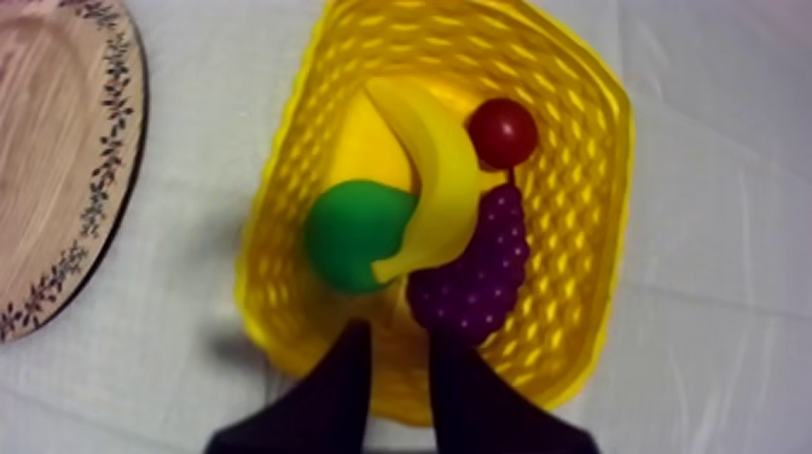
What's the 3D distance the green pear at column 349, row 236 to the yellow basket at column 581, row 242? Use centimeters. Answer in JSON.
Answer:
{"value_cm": 13.0}
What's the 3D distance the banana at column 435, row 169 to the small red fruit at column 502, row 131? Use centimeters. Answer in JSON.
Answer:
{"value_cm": 5.8}
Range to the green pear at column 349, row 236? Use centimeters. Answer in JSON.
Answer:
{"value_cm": 23.9}
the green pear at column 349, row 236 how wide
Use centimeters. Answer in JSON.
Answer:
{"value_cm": 5.2}
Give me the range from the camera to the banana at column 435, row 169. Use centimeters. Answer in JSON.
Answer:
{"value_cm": 25.5}
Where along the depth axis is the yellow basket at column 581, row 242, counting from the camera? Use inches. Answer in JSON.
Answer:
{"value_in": 10.2}
